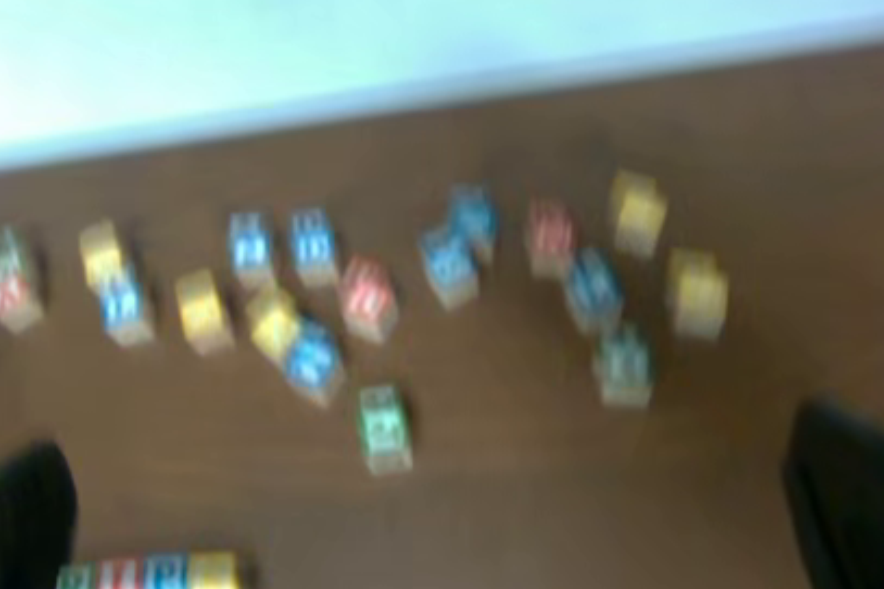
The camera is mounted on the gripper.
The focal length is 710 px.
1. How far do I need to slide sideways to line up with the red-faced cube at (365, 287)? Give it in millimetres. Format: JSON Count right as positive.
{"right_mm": -33}
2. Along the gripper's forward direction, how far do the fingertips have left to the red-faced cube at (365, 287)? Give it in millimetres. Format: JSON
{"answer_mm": 389}
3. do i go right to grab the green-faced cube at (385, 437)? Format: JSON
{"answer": false}
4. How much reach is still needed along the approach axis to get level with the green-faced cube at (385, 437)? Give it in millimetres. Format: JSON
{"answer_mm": 288}
